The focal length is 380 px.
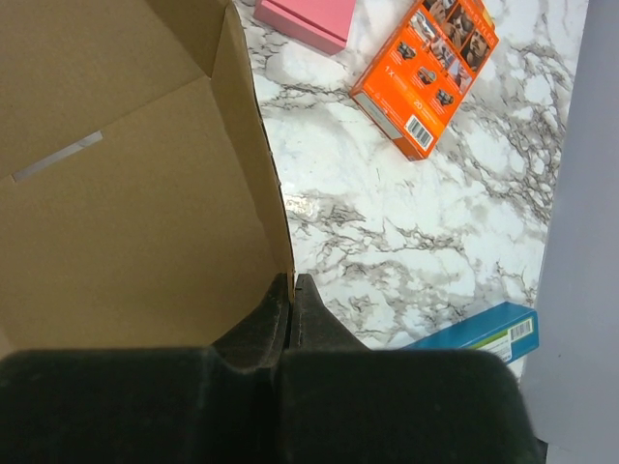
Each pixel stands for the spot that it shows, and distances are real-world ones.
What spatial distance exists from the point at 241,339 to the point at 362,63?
1.145ft

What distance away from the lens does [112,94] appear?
19.7 centimetres

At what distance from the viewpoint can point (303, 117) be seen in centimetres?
34.5

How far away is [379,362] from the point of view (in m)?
0.033

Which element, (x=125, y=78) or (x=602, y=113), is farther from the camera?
(x=602, y=113)

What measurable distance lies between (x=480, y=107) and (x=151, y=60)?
0.382 metres

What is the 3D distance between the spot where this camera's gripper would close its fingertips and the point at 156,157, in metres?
0.110

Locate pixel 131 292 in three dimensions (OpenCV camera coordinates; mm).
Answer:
(-99, 32, 207)

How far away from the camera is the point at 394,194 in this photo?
394 millimetres

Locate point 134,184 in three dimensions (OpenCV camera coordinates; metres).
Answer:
(-0.095, -0.027, 0.202)

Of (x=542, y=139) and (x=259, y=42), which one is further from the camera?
(x=542, y=139)

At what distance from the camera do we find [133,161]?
0.202 meters

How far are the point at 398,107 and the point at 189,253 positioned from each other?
25.4 cm

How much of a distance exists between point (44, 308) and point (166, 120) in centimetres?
12.4

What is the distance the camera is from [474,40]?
0.400 meters

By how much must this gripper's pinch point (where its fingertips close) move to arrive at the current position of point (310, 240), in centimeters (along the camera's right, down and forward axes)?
(0.5, -1.4, 20.6)

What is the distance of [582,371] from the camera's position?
0.491 metres

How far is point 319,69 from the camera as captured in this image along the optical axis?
0.350 metres

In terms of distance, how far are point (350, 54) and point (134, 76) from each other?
23.1cm

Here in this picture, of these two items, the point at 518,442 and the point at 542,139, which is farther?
the point at 542,139

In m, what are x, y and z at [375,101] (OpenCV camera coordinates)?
(0.059, -0.122, 0.351)

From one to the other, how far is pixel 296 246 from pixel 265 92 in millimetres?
139

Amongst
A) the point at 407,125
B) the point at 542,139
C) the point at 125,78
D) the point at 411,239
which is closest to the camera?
the point at 125,78

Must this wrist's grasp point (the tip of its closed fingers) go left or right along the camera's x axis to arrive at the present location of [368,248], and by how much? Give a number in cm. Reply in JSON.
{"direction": "right", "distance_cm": 6.3}

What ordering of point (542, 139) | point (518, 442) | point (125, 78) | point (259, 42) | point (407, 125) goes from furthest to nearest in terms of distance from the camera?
point (542, 139) → point (407, 125) → point (259, 42) → point (125, 78) → point (518, 442)

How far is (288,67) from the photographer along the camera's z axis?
337 millimetres

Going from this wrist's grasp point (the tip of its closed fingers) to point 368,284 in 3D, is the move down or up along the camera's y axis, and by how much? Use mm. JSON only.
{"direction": "down", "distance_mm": 32}
